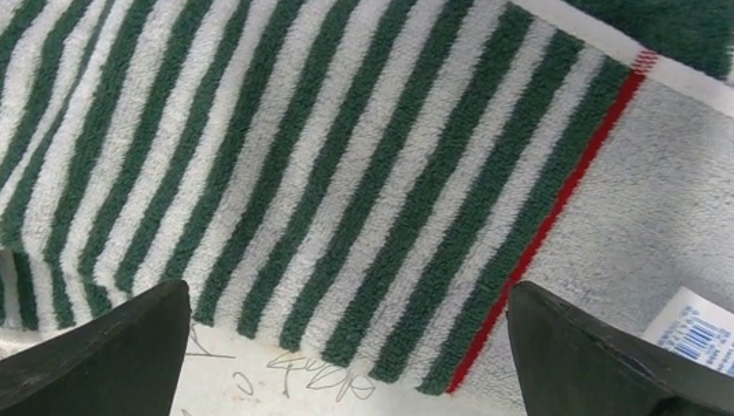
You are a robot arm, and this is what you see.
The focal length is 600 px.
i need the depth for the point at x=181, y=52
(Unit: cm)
About 19.9 cm

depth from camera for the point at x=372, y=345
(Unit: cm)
About 19.8 cm

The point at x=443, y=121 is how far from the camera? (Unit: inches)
About 7.2 in

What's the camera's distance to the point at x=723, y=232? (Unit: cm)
About 17.1 cm

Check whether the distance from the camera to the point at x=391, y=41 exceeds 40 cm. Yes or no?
No

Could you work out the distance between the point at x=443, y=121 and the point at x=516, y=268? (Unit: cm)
About 5.1 cm

